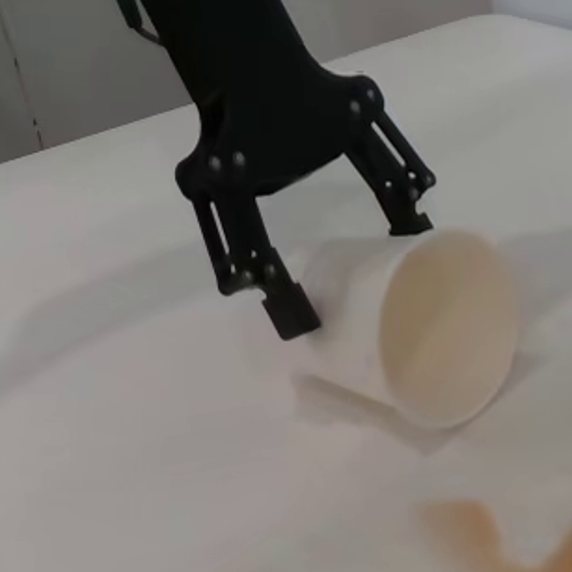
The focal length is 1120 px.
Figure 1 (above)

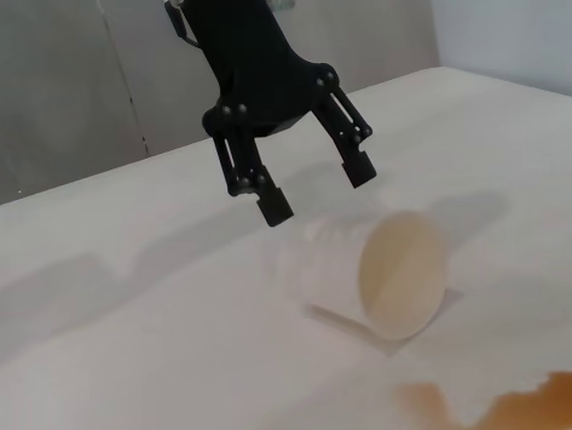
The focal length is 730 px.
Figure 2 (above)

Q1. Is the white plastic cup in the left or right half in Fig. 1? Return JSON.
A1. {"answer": "right"}

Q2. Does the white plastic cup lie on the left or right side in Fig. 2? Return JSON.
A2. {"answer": "right"}

